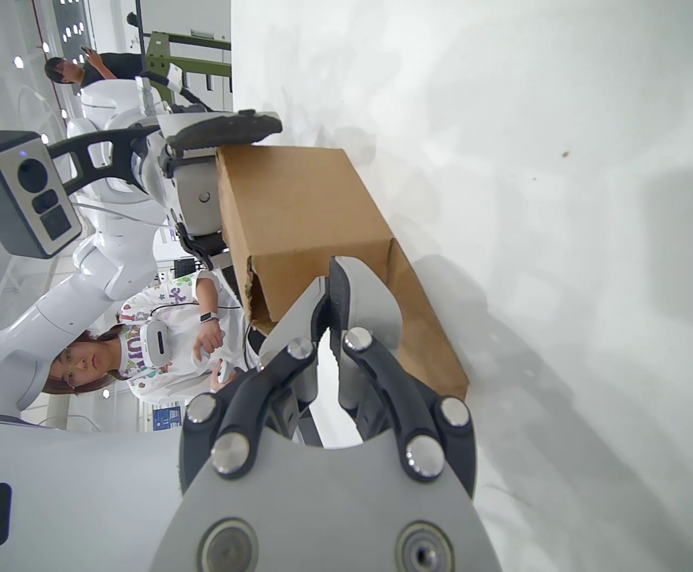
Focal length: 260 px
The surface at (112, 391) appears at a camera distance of 4269 mm.
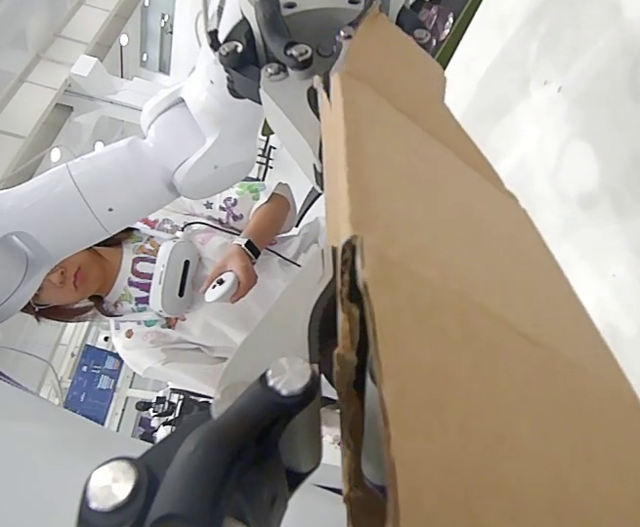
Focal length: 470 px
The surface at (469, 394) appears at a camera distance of 72 mm.
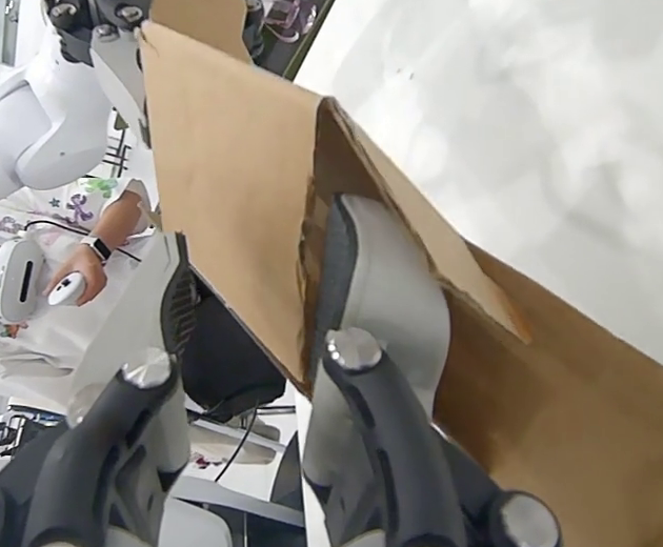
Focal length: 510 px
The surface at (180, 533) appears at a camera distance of 527 mm.
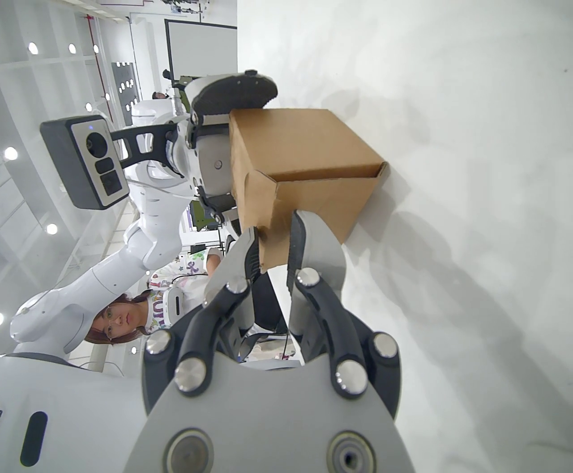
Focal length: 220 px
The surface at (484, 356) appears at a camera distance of 85 mm.
